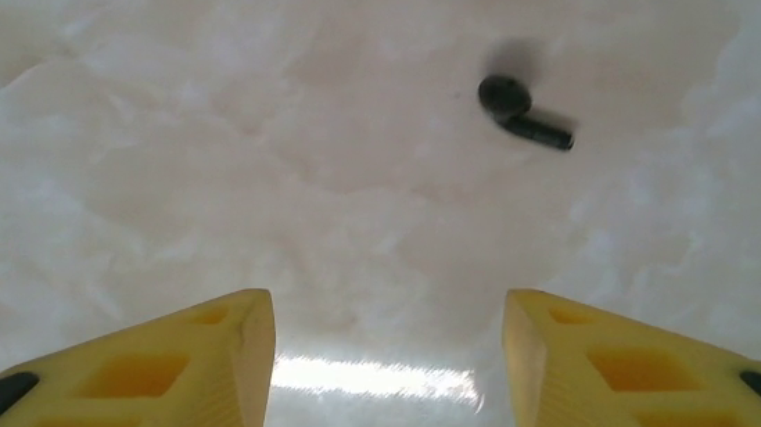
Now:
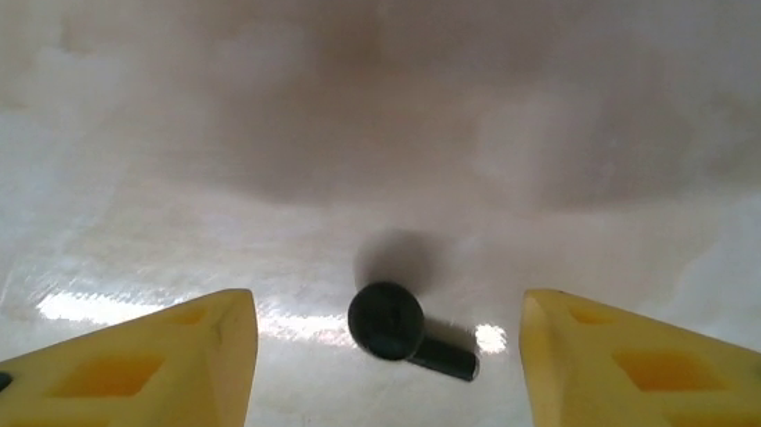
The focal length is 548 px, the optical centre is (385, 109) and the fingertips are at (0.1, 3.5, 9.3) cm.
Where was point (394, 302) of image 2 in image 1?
[510, 79]
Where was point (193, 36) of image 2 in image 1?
out of view
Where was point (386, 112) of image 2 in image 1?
out of view
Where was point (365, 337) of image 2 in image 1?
[486, 104]
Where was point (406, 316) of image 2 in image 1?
[518, 86]
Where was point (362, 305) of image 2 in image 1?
[486, 83]
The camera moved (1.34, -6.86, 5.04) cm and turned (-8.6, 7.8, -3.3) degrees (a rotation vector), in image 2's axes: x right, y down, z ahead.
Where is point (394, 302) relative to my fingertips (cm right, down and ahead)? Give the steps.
Same point in image 1: (510, 79)
Lens distortion: small
Corrected for the turn = (510, 79) rotated by (8.6, -7.8, 3.3) degrees = (439, 2)
Disparity in y = 2 - 302 = -300 px
Pixels from centre = 2 - 109 = -107 px
Depth = (focal length × move down - pixels from centre × move ahead) / disparity = (548 × (-6.86) - (-107) × 5.04) / (-300) = (-3759.28 - (-539.28)) / (-300) = -3220 / (-300) = 10.7 cm
Right of the camera = (x - centre x) × depth / focal length = (394 - 385) × 10.7 / 548 = 0.2 cm
Down from the camera = (y - centre y) × depth / focal length = (302 - 109) × 10.7 / 548 = 3.8 cm
From the fingertips = (right, down, depth) - fingertips = (0.2, 3.8, 10.7) - (0.1, 3.5, 9.3) = (0.1, 0.3, 1.4) cm
If I closed now, would that point be between the fingertips? maybe
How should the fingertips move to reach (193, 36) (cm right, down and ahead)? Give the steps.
Same point in image 1: out of view, so can't triangulate
Depth by eye ≈ 9.9 cm
Right of the camera = (x - centre x) × depth / focal length = (193 - 385) × 9.9 / 548 = -3.5 cm
Down from the camera = (y - centre y) × depth / focal length = (36 - 109) × 9.9 / 548 = -1.3 cm
From the fingertips = (right, down, depth) - fingertips = (-3.5, -1.3, 9.9) - (0.1, 3.5, 9.3) = (-3.6, -4.8, 0.6) cm
If I closed now, would that point be between the fingertips? no
